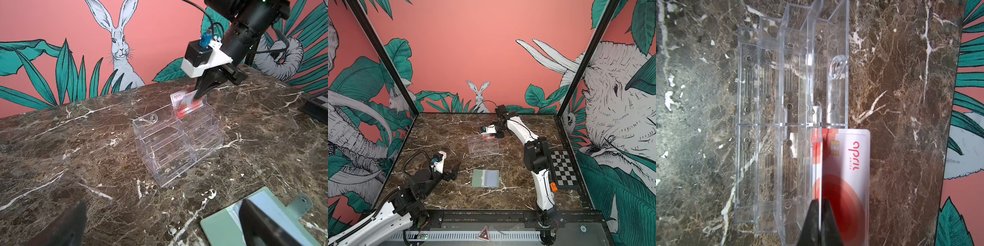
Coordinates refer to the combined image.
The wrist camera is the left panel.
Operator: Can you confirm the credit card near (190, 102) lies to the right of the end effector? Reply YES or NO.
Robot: YES
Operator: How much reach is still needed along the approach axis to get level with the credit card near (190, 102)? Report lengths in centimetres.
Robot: 29.0 centimetres
